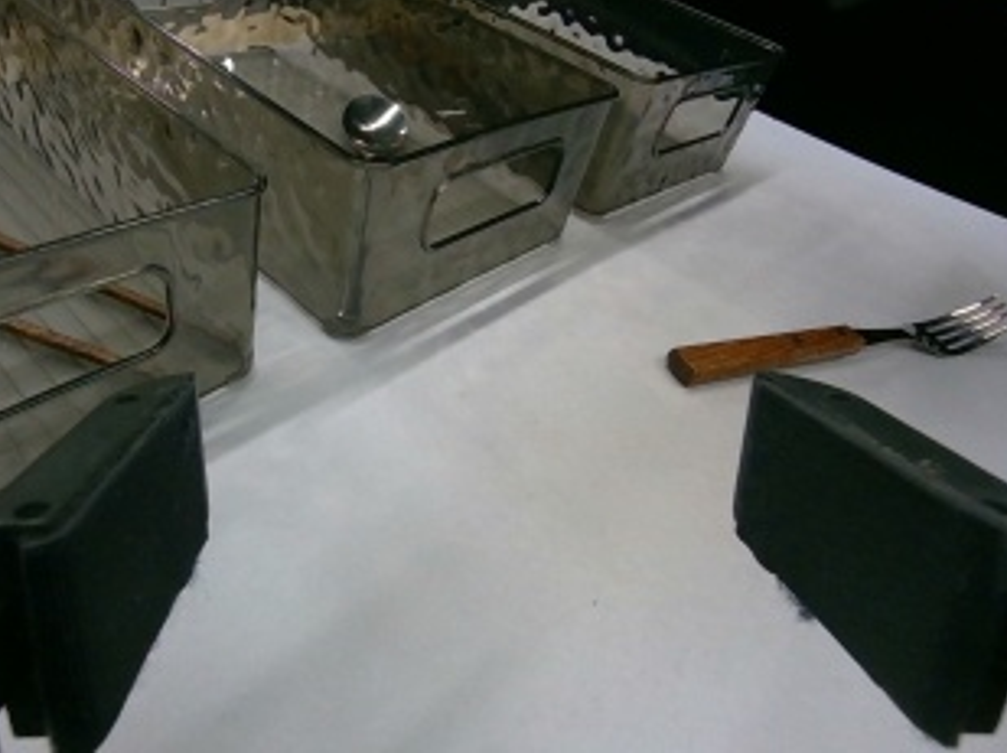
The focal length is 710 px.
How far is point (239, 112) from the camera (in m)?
0.254
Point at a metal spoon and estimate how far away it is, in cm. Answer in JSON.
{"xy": [376, 118], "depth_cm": 37.6}
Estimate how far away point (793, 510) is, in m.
0.090
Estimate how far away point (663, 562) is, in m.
0.223
